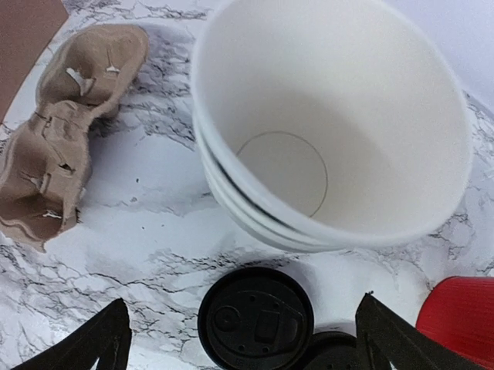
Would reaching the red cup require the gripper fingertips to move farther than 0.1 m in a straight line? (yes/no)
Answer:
Yes.
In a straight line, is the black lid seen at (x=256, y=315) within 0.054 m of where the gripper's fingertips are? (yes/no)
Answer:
No.
